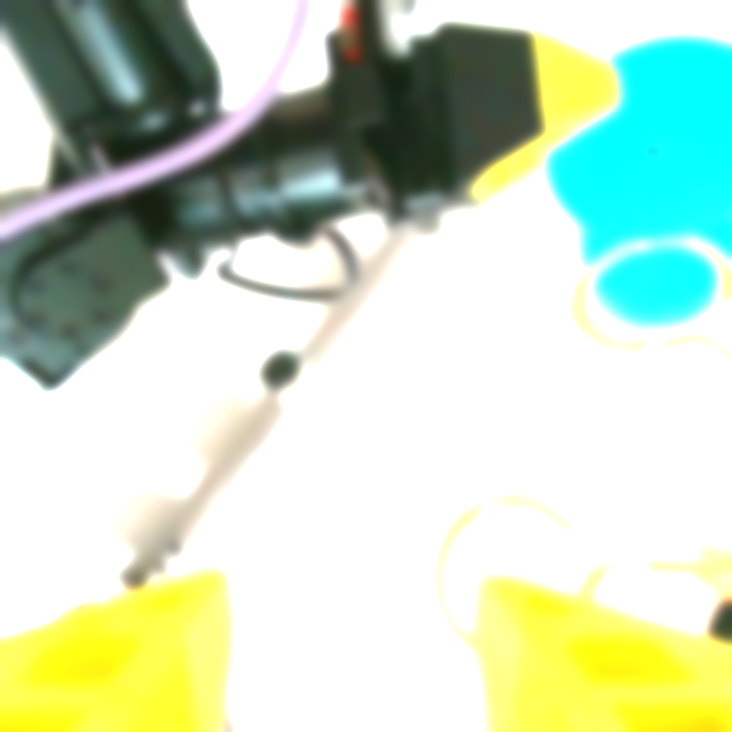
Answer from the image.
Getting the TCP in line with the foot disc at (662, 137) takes 4.4 inches to the right and 2.3 inches up.
